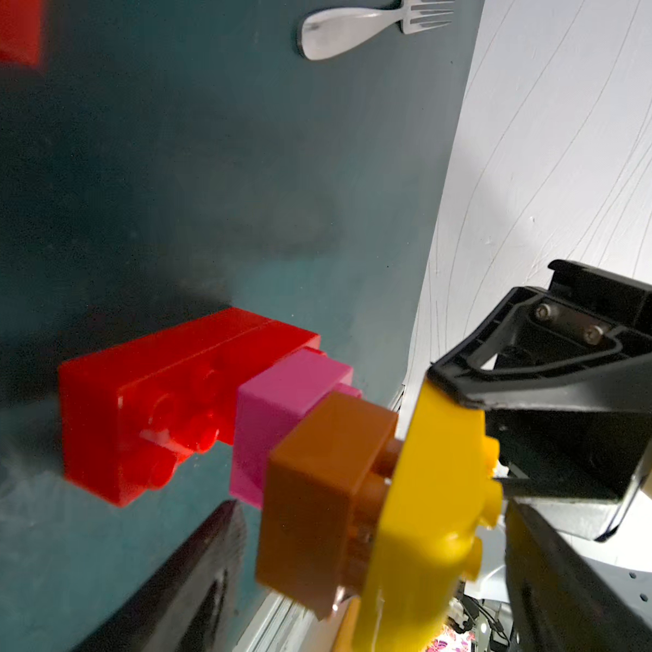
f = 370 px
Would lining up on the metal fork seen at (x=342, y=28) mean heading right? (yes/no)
No
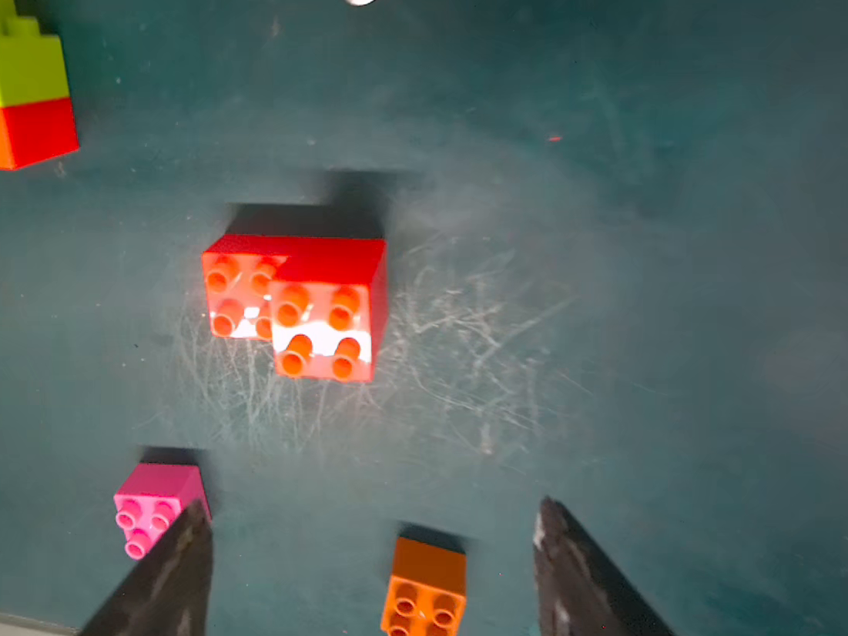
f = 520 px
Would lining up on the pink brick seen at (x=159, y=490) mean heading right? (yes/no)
No
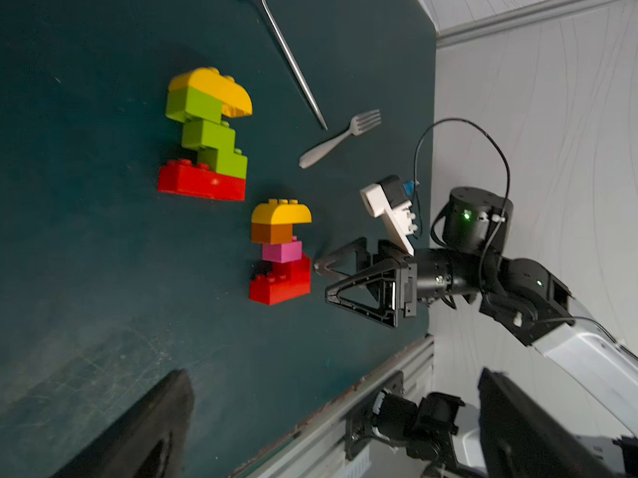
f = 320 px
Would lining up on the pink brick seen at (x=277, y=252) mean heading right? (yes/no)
No
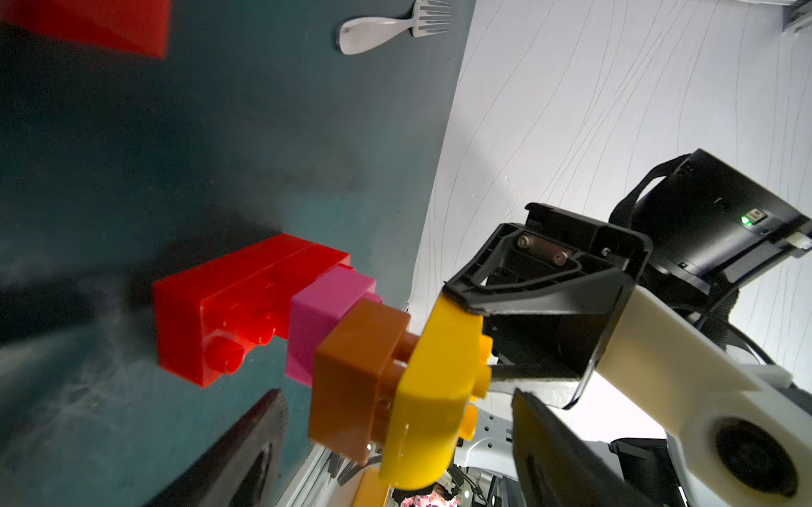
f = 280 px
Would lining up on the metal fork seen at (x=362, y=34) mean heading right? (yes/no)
No
